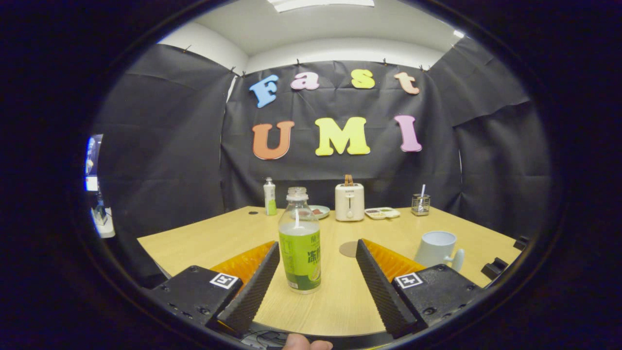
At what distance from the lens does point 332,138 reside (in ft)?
3.174

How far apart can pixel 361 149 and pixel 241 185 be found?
2.846ft

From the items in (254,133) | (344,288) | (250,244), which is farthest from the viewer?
(254,133)

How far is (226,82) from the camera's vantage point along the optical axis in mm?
980

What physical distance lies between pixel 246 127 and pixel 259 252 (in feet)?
3.828

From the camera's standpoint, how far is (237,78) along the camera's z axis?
1.071 metres

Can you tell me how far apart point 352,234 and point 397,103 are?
3.422 ft

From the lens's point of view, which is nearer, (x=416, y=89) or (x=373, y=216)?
(x=373, y=216)

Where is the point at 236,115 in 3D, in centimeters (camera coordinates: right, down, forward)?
(-63.0, -57.2, 103.6)

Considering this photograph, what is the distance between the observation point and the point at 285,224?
0.199m

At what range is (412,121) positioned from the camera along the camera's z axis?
862mm

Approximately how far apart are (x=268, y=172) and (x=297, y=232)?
2.864 ft

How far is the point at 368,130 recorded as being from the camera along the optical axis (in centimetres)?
92.8

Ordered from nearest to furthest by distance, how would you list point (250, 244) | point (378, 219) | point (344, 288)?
point (344, 288)
point (250, 244)
point (378, 219)

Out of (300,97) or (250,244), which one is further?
(300,97)

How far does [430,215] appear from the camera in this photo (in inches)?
22.29

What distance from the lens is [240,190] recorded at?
1.031 m

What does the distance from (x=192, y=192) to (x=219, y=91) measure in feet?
3.174

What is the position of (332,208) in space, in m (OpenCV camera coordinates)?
(0.100, 0.213, 0.931)

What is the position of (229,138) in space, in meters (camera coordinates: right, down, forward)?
(-0.653, -0.344, 1.018)

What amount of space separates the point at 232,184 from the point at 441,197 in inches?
58.92

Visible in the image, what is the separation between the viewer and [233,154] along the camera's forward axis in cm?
101.4
